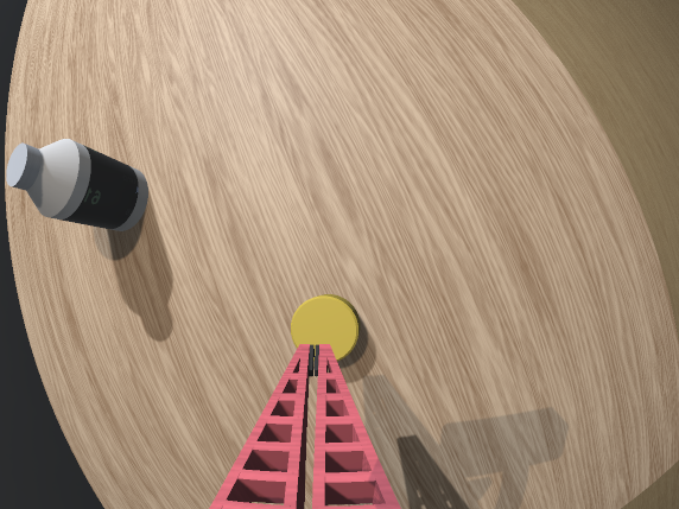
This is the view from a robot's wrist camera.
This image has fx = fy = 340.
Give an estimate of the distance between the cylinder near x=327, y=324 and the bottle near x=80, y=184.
19.9 centimeters
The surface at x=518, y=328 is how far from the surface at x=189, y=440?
28.9 centimeters
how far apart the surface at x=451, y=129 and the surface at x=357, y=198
9.2 centimeters
